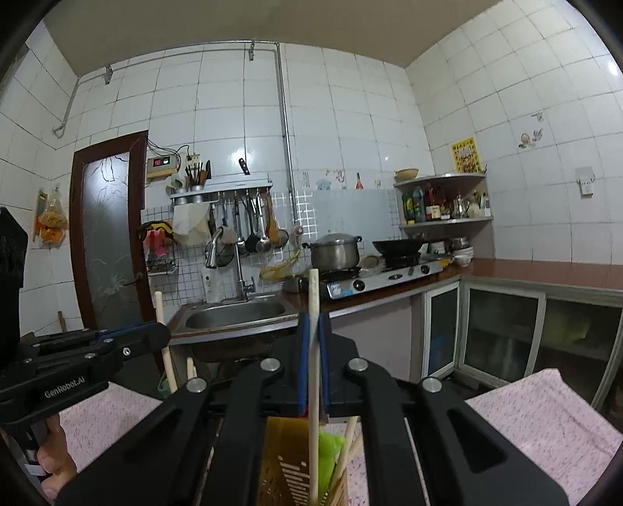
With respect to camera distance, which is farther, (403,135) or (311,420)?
(403,135)

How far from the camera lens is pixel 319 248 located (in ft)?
3.794

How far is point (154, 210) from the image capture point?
1177 mm

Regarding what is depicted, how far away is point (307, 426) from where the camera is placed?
154 mm

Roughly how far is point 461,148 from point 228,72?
1885 millimetres

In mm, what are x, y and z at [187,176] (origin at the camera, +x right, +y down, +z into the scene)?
(-703, -444, 1170)

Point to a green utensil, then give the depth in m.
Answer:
[329,448], 0.129 m

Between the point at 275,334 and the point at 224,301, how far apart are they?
0.457 m

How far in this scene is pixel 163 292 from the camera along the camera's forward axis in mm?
1215

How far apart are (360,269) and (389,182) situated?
90.0cm

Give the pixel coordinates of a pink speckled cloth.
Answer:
(537, 420)

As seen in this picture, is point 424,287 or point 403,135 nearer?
point 424,287

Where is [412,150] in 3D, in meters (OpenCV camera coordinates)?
(0.852, -0.899, 1.792)

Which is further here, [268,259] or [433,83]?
[433,83]

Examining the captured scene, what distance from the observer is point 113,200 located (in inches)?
42.76

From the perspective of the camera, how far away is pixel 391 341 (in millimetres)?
1109

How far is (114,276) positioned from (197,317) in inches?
28.18

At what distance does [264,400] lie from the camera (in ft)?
0.219

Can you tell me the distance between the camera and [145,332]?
0.411 ft
